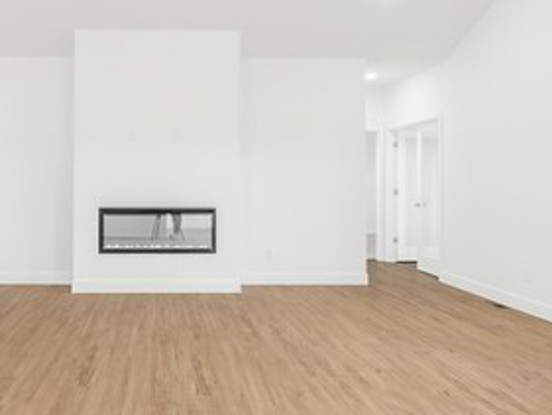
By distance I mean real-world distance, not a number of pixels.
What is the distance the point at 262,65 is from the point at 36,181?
3.22 meters

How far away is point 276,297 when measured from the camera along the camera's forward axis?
5773mm

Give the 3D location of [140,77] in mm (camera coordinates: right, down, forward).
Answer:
(-1591, -1499, 5643)

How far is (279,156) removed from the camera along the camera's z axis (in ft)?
21.8

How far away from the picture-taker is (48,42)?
5.61m

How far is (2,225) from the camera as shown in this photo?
5878 mm

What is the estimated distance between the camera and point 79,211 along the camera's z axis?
5.52 meters

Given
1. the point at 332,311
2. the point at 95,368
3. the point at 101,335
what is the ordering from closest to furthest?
the point at 95,368, the point at 101,335, the point at 332,311

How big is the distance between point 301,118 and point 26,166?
3548 millimetres

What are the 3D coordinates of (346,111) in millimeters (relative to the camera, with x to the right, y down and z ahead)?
(808, -1239, 6807)

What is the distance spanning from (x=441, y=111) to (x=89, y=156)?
174 inches

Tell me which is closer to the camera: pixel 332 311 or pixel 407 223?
pixel 332 311

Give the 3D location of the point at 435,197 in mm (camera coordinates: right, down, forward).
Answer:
(2284, -172, 8510)

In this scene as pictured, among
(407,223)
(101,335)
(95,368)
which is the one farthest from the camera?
(407,223)

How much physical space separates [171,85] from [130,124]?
66cm

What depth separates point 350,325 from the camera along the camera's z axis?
477cm

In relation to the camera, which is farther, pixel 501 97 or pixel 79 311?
pixel 501 97

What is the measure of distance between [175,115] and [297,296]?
2.46 meters

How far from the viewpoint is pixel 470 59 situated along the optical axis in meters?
6.36

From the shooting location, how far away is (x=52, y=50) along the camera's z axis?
578 cm

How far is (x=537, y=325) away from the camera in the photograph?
16.5 feet

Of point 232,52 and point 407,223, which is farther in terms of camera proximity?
point 407,223

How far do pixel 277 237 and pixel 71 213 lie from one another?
2628 mm
